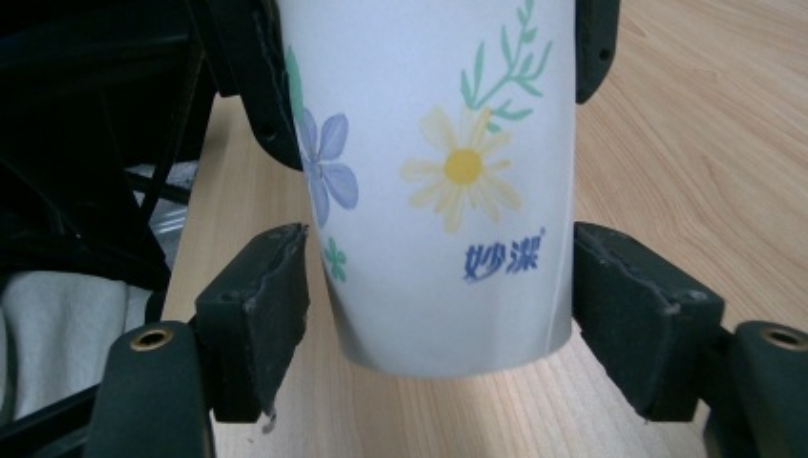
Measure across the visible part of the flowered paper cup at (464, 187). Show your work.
Actual span ≈ 5.1 cm
Edge pixels: (309, 187), (570, 187)
Apparent span = 570 - 309 = 261 px
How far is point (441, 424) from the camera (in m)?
0.184
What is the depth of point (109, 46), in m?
0.274
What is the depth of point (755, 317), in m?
0.189
